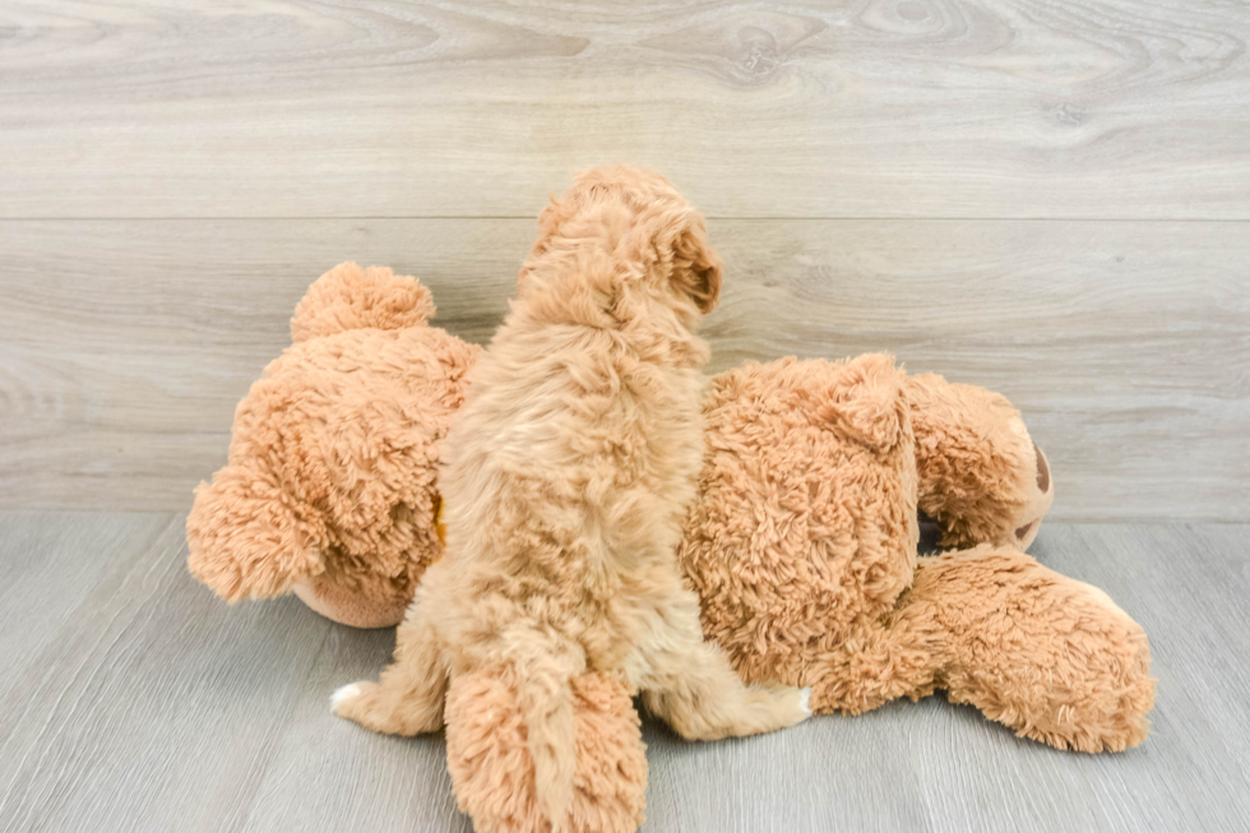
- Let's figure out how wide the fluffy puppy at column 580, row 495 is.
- 4.2 in
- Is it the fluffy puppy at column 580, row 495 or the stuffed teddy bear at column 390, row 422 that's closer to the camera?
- the fluffy puppy
